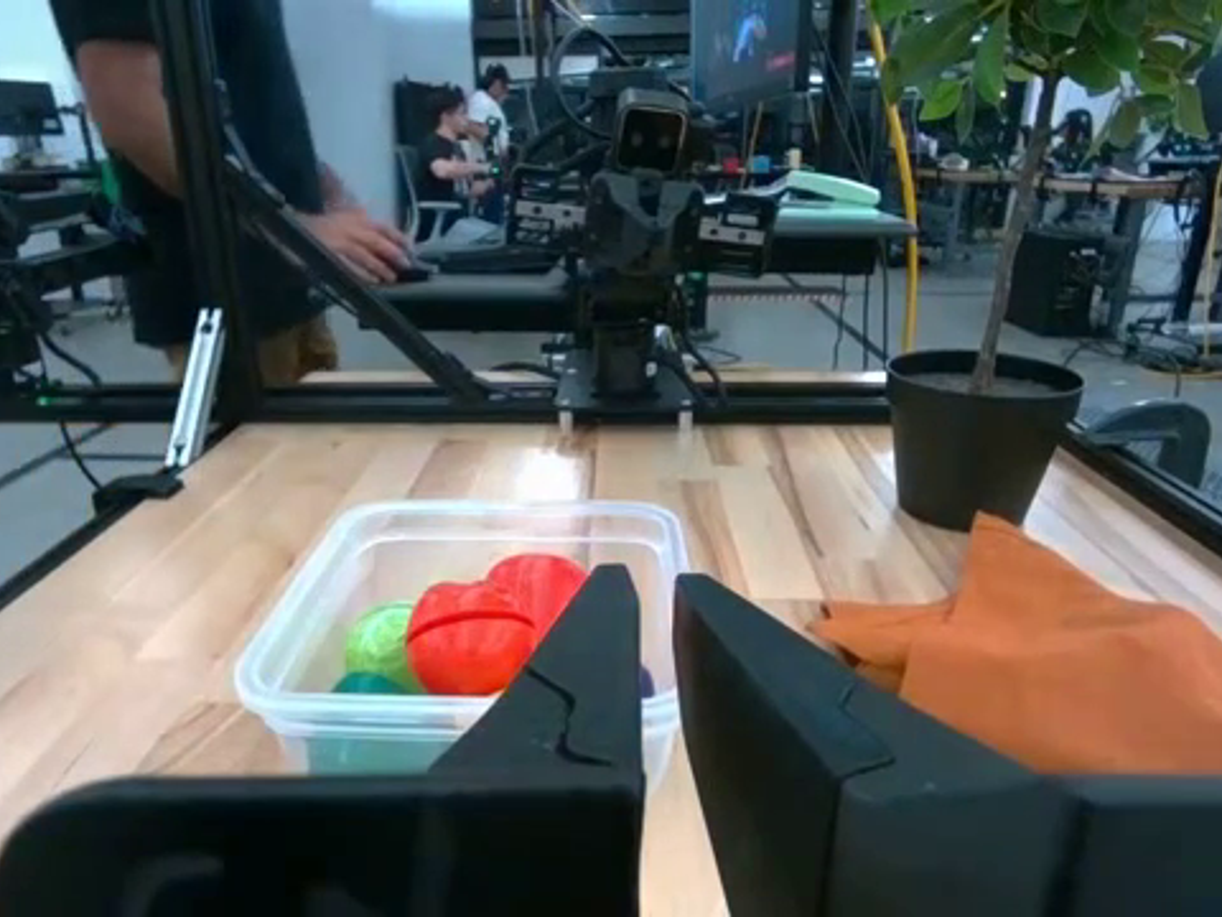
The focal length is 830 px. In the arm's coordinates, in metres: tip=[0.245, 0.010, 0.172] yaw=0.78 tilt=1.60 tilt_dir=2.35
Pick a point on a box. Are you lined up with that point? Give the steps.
Box: pixel (329, 599)
Going straight down, the gripper lands: below the image
Gap right in the image ~ -0.117 m
Gap up in the image ~ 0.232 m
Image right, in the arm's axes = (cos(yaw), sin(yaw)) = (cos(0.78), sin(0.78)) = (0.711, 0.703)
Image up, in the arm's axes = (-sin(yaw), cos(yaw)) = (-0.703, 0.711)
Move = gap right * image right + gap up * image up = -0.117 * (0.711, 0.703) + 0.232 * (-0.703, 0.711) = (-0.246, 0.083) m
New position = tip + move = (0.245, 0.010) + (-0.246, 0.083) = (-0.001, 0.093) m
Distance to move = sqrt((-0.246)**2 + 0.083**2) = 0.260 m
Lined up (within 0.02 m)? 0.260 >= 0.02, so no
